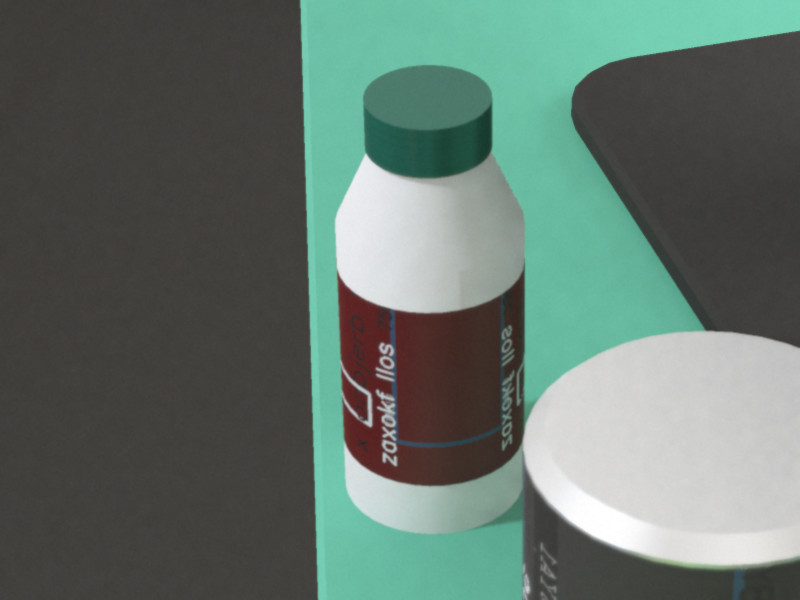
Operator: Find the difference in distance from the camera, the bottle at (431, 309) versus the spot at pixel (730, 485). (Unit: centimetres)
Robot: 12.7cm
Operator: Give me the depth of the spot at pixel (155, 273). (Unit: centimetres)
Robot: 225.0cm
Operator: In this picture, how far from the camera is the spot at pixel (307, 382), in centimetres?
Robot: 212.4cm
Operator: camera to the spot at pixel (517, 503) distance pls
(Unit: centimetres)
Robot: 71.4cm
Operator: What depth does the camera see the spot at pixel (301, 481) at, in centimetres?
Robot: 202.4cm
